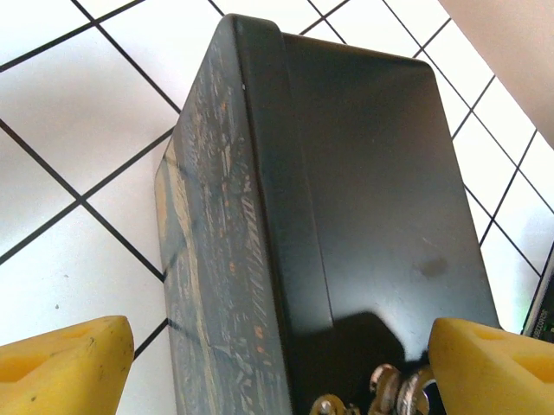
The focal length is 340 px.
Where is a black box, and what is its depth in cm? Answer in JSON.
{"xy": [318, 238], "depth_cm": 9.4}
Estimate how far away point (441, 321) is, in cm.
8.8
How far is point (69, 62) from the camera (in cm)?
24.7
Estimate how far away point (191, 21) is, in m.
0.30
